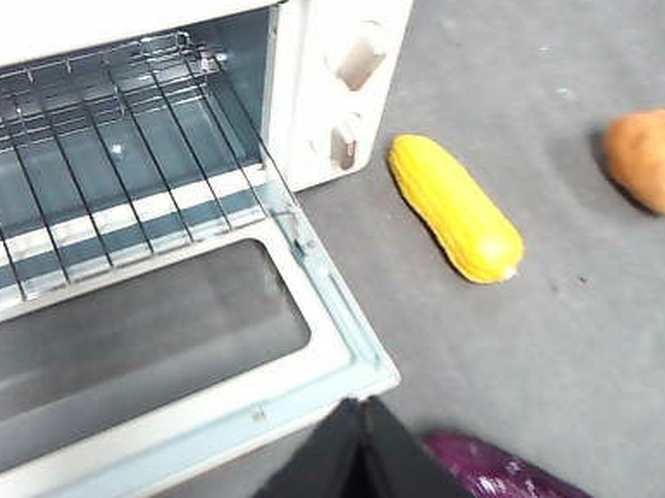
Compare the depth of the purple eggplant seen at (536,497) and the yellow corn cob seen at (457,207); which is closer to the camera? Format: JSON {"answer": "purple eggplant"}
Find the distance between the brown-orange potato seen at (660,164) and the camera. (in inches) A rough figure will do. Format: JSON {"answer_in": 22}
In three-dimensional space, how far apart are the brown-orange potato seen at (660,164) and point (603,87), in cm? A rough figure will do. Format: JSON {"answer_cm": 13}
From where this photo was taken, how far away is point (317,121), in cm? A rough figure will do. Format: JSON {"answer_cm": 48}
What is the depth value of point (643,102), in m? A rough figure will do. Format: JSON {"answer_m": 0.66}
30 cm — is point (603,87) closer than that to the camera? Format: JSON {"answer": false}
